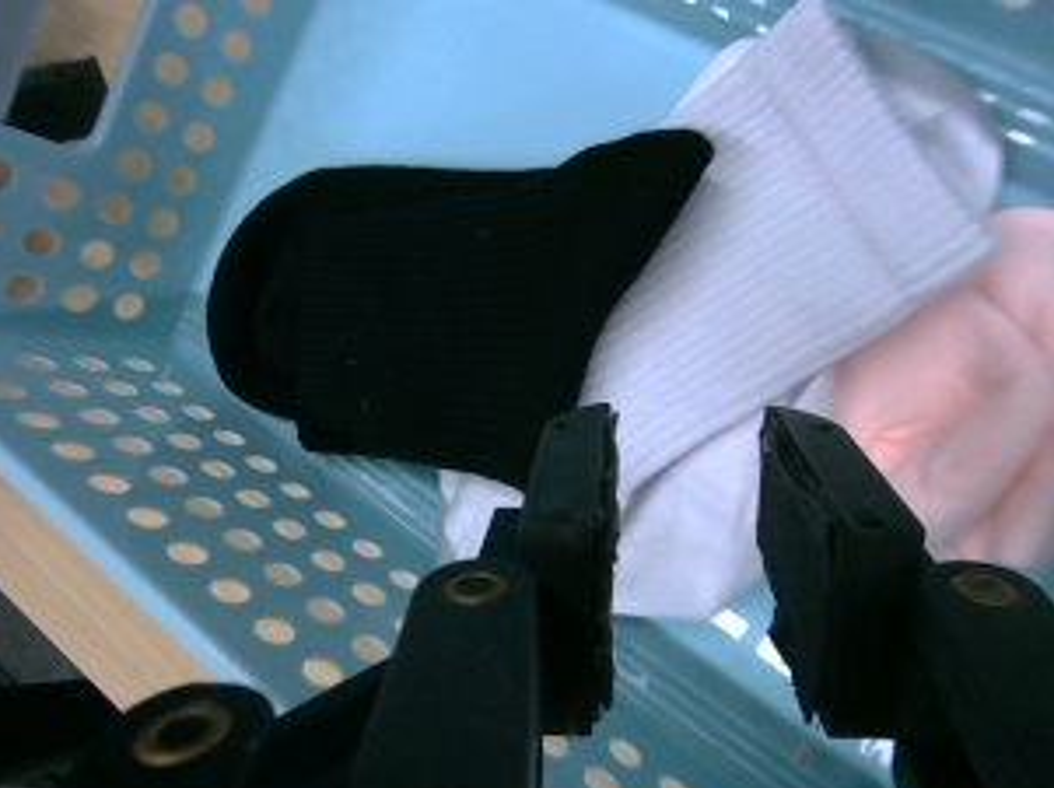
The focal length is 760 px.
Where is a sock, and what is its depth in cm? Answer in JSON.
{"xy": [418, 320], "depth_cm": 21.0}
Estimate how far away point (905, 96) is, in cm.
17.2
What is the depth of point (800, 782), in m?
0.195
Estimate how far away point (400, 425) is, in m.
0.213
